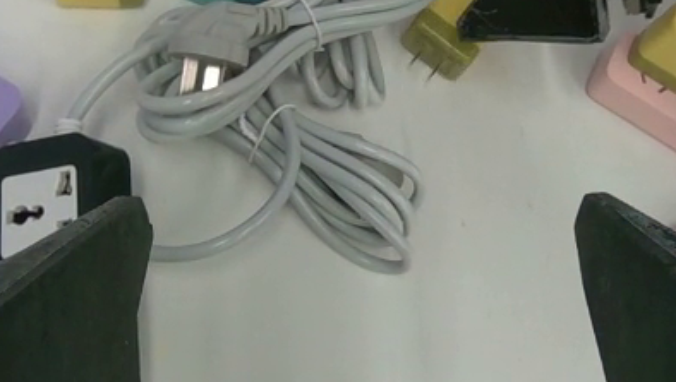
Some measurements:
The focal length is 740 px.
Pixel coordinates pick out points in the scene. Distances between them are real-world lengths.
**Question:** Distance between point (558,47) and point (627,182) please
**Answer:** 9.4 centimetres.

**Question:** please estimate depth for point (580,221)
**Answer:** 14.7 centimetres.

**Question:** Is the distance from the camera to the small black socket at pixel (45,189) greater than the distance to point (627,182)?
**Answer:** No.

**Question:** Find the depth of point (259,278).
**Answer:** 36.7 centimetres.

**Question:** How far from the camera would you say point (565,298) is?
**Answer:** 40.2 centimetres.

